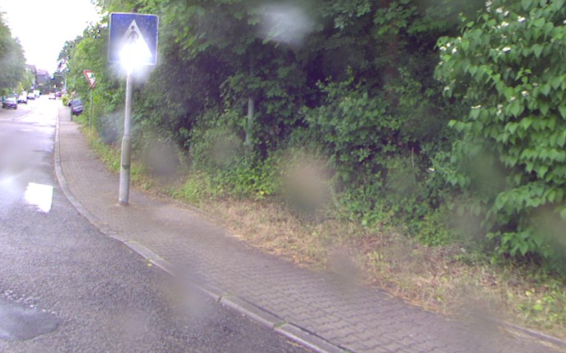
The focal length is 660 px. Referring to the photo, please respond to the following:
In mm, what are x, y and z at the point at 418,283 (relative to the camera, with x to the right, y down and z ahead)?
(1382, 1059, 7050)

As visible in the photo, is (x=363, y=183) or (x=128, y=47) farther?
(x=128, y=47)

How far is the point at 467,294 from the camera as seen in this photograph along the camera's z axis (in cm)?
676

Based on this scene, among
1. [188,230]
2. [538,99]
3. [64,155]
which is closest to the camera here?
[538,99]

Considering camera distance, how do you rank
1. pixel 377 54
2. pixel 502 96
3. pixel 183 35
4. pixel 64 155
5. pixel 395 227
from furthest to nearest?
pixel 64 155 > pixel 183 35 > pixel 377 54 > pixel 395 227 > pixel 502 96

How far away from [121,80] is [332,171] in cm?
765

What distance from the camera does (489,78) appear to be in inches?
262

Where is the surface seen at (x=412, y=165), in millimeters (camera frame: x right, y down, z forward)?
(1711, -153, 8964)

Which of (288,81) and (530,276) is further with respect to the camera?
(288,81)

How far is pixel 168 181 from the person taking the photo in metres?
13.4

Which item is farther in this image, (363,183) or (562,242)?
(363,183)

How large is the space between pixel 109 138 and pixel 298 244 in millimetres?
14560

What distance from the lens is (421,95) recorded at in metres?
8.74

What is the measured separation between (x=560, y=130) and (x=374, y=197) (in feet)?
10.7

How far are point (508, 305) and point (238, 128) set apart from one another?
6492 millimetres

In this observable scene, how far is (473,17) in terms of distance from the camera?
7903 mm

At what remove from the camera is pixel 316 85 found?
11.5m

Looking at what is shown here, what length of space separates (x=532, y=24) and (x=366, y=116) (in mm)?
2845

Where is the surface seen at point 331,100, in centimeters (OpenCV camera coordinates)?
(82, -127, 1139)

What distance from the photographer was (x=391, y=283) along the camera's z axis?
23.5ft

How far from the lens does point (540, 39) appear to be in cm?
630

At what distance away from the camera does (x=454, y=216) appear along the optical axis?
825 centimetres

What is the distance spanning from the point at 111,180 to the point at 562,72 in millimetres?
10438
